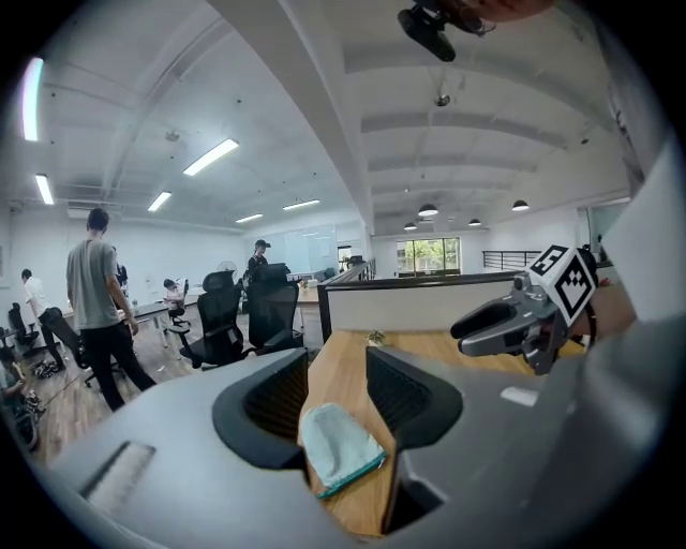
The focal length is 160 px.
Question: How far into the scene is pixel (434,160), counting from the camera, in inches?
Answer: 140.1 in or so.

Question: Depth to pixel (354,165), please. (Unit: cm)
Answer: Maybe 160.3 cm.

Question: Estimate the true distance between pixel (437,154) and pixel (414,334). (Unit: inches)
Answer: roughly 190.8 in

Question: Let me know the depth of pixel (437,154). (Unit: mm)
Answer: I'd estimate 3345 mm.

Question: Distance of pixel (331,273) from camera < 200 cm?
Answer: no

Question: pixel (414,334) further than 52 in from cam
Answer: no

